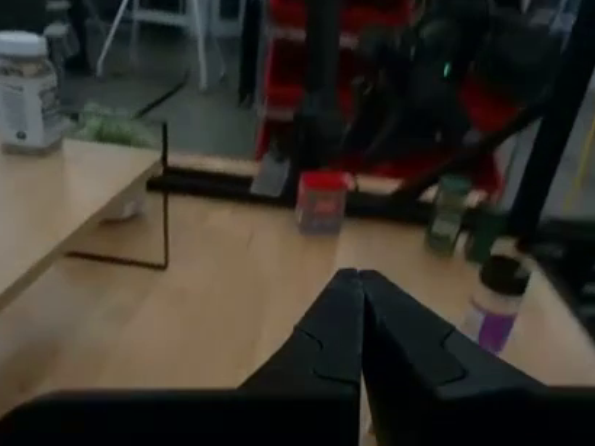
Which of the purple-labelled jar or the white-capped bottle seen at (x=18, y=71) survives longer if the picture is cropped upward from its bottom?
The white-capped bottle

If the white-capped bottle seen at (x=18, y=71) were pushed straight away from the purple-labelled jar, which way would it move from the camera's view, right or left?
Left

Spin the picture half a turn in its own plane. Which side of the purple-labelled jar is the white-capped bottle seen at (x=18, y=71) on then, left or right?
Right

